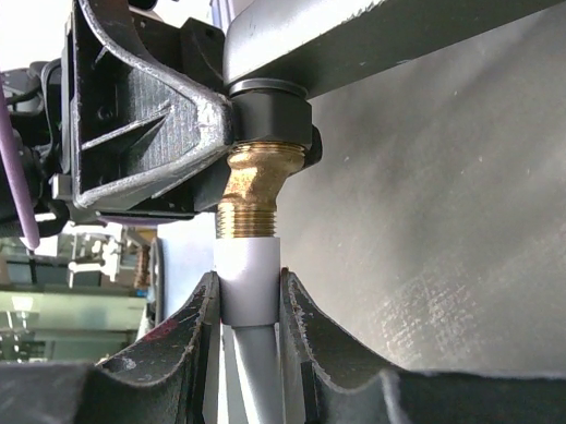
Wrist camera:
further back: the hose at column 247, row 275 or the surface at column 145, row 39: surface at column 145, row 39
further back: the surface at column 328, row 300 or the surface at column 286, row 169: surface at column 328, row 300
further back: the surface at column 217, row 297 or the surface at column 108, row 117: surface at column 108, row 117
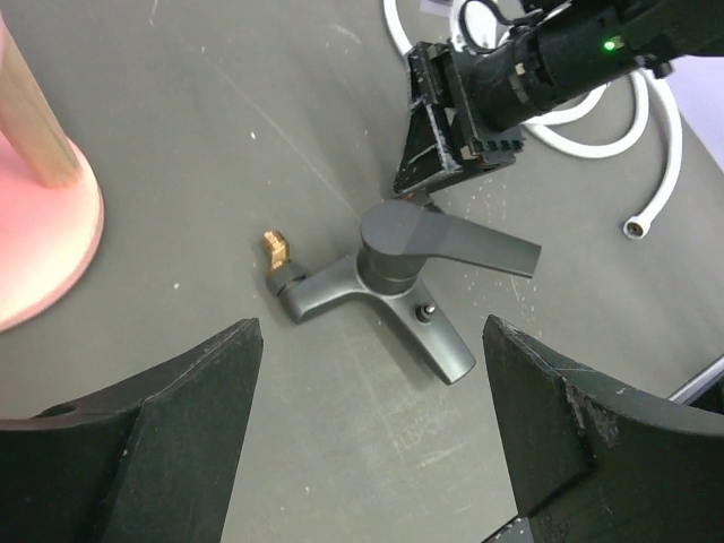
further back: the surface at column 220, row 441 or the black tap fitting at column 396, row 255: black tap fitting at column 396, row 255
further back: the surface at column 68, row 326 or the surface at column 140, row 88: surface at column 140, row 88
